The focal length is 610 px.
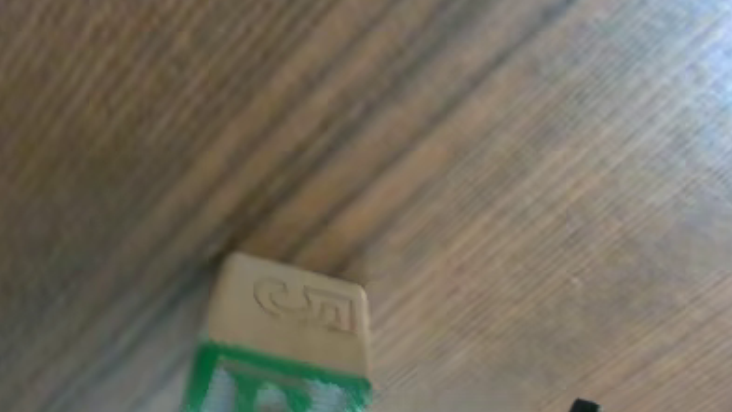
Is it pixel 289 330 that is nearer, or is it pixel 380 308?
pixel 289 330

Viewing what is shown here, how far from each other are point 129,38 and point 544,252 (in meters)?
0.090

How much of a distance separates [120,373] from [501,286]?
88 mm

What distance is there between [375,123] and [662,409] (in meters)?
0.098

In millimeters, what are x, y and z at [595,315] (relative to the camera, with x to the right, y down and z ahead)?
(49, 24, 133)

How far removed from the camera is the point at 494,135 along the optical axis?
11.6cm

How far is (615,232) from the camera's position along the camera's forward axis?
125mm

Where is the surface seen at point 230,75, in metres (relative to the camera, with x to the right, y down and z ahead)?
(-0.025, -0.023, 0.109)

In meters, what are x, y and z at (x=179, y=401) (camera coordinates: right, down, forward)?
(-0.044, 0.046, 0.137)

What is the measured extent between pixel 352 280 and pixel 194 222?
0.113ft

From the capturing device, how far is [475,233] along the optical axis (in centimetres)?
12.4

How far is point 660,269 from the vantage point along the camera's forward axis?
12.9cm

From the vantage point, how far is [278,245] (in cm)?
12.2

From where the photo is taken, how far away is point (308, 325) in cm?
10.7

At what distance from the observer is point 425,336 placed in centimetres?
13.3

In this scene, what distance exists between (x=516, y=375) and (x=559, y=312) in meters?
0.018

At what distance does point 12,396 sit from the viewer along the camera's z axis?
0.439ft

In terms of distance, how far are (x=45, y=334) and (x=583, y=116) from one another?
0.120m

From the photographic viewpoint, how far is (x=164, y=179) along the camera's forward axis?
0.116 meters

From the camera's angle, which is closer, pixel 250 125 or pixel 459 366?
pixel 250 125
